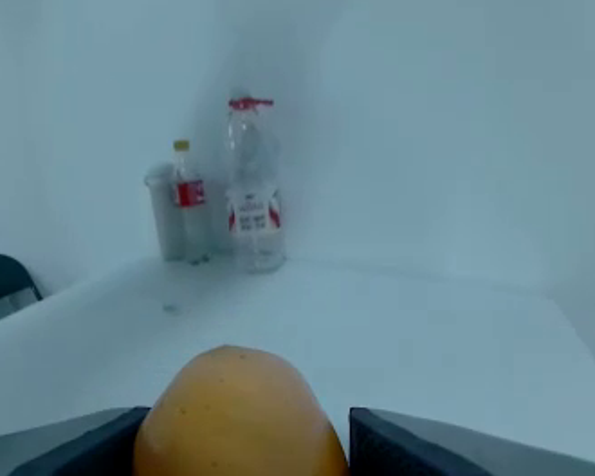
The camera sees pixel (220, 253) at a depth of 592 millimeters.
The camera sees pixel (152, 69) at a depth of 517 millimeters.
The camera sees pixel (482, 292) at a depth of 403 millimeters.
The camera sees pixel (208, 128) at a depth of 516 millimeters.
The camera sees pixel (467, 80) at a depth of 365 millimeters.
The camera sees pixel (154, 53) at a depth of 506 millimeters.
